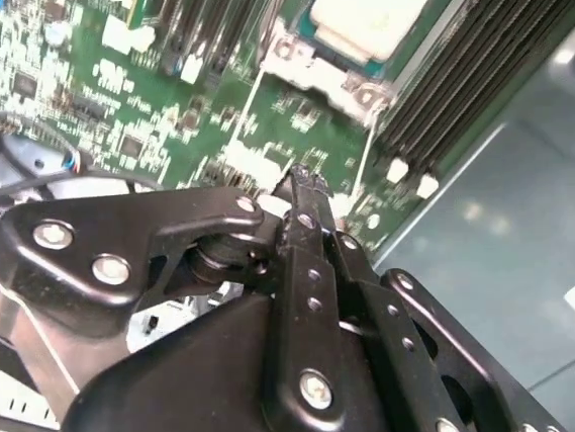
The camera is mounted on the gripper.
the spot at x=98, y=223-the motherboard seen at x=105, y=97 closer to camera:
The spot at x=98, y=223.
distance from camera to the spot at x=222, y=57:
19 cm.
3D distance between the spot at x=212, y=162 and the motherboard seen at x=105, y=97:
6 cm.
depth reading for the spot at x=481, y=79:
20 cm.
